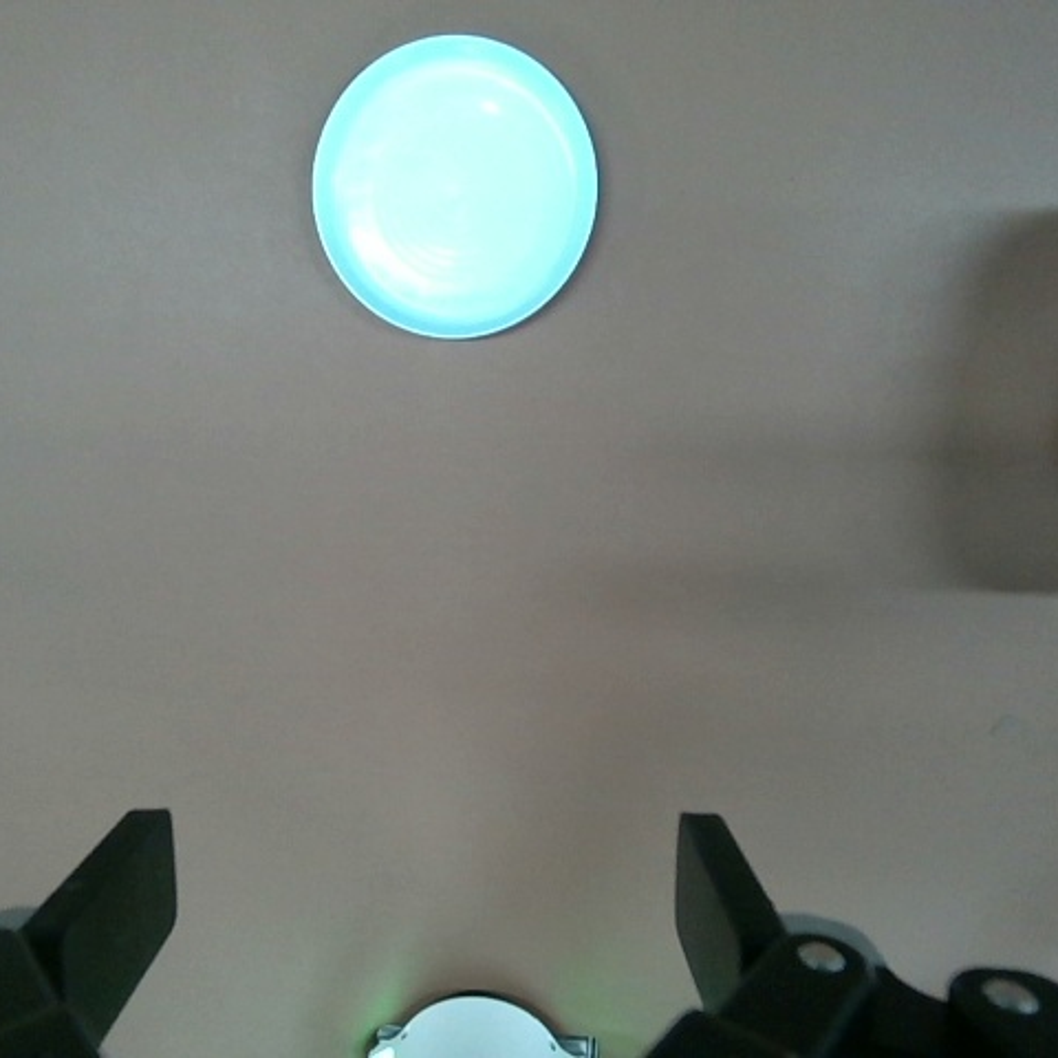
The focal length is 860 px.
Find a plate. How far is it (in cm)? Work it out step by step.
Location: (455, 155)
Endpoints: (314, 187), (596, 187)
Size in the image = 596 - 314 = 282 px
True size ≈ 18.4 cm
Distance from the camera = focal length * true size / size in the image = 860 * 18.4 / 282 = 56.1 cm
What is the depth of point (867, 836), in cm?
65.9
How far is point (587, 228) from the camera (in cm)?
55.5
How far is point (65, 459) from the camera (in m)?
0.629
